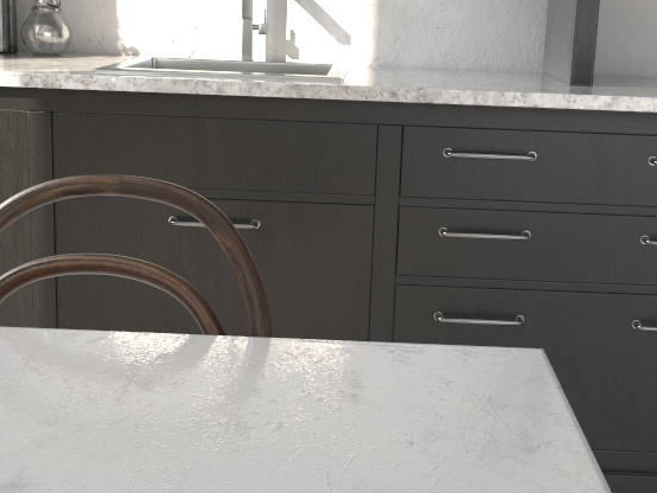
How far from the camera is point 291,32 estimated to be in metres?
2.72

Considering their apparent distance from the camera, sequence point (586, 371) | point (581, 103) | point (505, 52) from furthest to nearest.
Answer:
point (505, 52) → point (586, 371) → point (581, 103)

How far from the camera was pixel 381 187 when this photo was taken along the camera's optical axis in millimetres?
2191

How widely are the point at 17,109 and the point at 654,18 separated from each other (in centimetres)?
159

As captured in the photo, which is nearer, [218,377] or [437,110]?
[218,377]

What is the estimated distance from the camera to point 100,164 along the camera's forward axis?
86.8 inches

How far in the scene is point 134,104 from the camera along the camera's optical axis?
2.17 metres

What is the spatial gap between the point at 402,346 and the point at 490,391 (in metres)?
0.14

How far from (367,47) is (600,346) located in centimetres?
100

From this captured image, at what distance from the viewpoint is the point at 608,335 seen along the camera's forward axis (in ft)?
7.36

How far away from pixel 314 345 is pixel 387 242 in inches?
45.9

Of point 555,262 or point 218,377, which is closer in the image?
point 218,377

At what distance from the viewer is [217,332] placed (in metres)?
1.11

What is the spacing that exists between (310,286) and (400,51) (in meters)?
0.79

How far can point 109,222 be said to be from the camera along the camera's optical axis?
223 centimetres

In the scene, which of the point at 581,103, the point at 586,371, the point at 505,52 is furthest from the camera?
the point at 505,52

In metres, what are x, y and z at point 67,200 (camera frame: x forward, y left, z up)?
(2.23, 0.55, 0.10)

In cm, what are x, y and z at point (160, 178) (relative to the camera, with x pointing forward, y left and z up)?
(221, 35, 14)

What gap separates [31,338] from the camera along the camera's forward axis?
1062 millimetres

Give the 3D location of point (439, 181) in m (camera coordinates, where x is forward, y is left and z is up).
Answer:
(2.18, -0.23, 0.13)

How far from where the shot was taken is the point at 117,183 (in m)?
1.18

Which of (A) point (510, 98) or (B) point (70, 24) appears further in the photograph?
(B) point (70, 24)

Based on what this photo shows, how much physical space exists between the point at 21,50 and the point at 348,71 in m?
0.90
